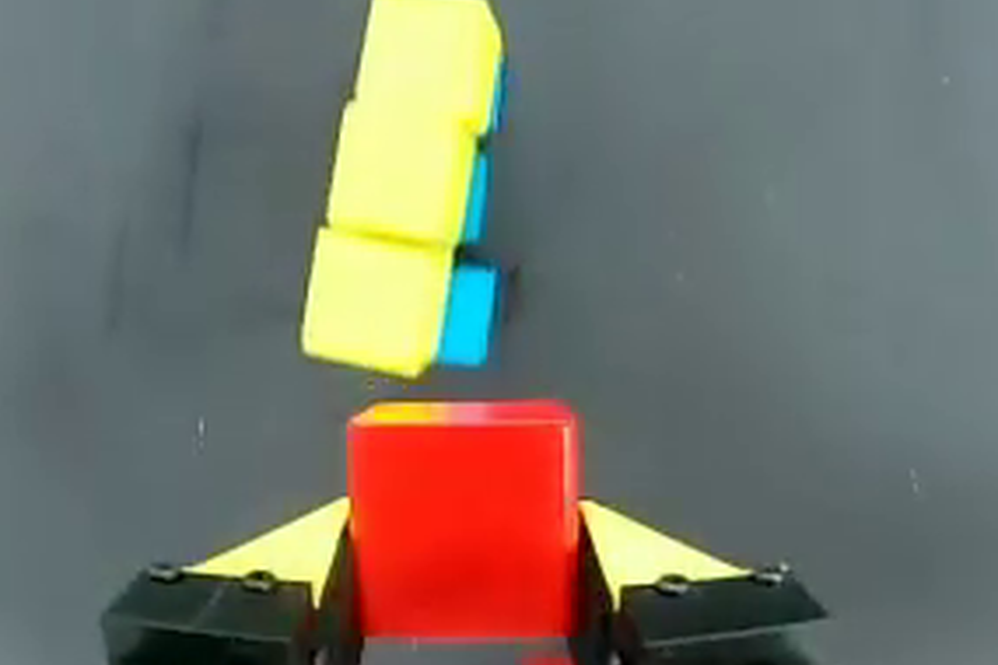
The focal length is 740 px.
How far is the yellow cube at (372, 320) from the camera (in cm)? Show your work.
Physical size ≈ 3.2 cm
Edges: (364, 366), (387, 239)
Size in pixels = √((387 - 364)² + (366 - 239)²) = 129 px
Depth = focal length × physical size / size in pixels = 740 × 3.2 / 129 = 18.4 cm
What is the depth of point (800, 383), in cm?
25.0
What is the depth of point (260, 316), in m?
0.279
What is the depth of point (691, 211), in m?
0.256
